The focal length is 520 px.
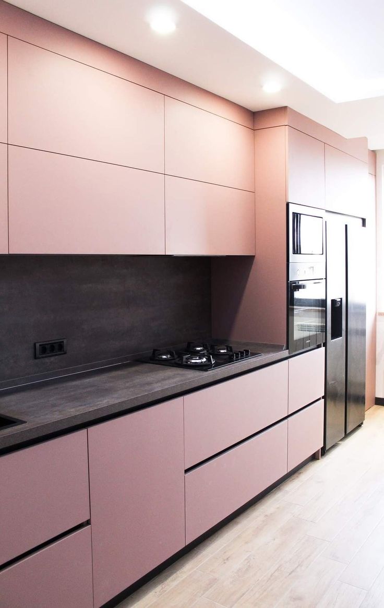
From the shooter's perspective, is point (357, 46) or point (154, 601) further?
point (357, 46)

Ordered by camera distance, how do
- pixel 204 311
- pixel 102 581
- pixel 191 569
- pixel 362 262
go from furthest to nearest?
pixel 362 262
pixel 204 311
pixel 191 569
pixel 102 581

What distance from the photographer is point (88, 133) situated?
2281mm

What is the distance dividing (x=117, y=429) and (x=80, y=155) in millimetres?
1164

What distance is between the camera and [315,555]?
2635 mm

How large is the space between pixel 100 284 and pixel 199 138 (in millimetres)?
1002

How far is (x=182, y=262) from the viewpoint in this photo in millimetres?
3514

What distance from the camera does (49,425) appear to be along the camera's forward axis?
180 centimetres

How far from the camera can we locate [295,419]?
3506 millimetres

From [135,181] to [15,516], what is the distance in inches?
61.5

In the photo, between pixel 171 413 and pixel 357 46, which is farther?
pixel 357 46

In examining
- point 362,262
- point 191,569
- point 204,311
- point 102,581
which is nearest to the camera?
point 102,581

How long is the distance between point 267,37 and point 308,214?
1.22 metres

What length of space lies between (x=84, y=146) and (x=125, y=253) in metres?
0.52

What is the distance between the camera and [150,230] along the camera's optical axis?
2635mm

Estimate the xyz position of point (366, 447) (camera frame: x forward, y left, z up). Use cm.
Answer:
(414, -139, -114)

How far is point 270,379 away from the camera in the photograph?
125 inches

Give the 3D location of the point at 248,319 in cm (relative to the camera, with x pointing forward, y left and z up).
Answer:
(361, -39, -11)

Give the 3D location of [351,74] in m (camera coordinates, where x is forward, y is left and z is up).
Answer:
(3.32, -1.02, 1.46)

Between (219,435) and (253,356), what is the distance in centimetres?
58

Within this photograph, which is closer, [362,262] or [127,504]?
[127,504]

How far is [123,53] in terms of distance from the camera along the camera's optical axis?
8.10 feet

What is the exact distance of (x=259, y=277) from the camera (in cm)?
354
